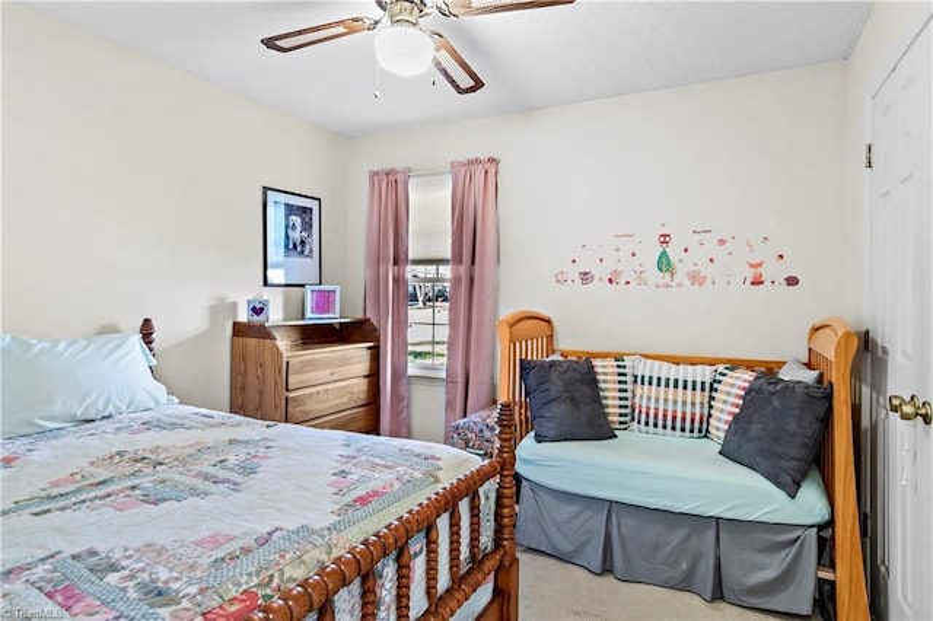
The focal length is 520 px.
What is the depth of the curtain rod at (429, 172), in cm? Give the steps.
Edges: (409, 174), (450, 171)
True span: about 29.9 cm
Span in pixels = sqrt((450 - 409)^2 + (174 - 171)^2) = 41 px
Distance from the camera = focal length * true span / span in pixels = 520 * 29.9 / 41 = 379.2 cm
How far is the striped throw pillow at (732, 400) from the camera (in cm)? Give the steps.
Edges: (744, 368), (710, 438)
True span: about 38.9 cm
Span in pixels = sqrt((744 - 710)^2 + (438 - 368)^2) = 78 px
Distance from the camera = focal length * true span / span in pixels = 520 * 38.9 / 78 = 259.3 cm
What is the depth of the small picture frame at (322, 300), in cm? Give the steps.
Edges: (303, 302), (340, 302)
True span: about 25.7 cm
Span in pixels = 340 - 303 = 37 px
Distance from the camera = focal length * true span / span in pixels = 520 * 25.7 / 37 = 361.2 cm
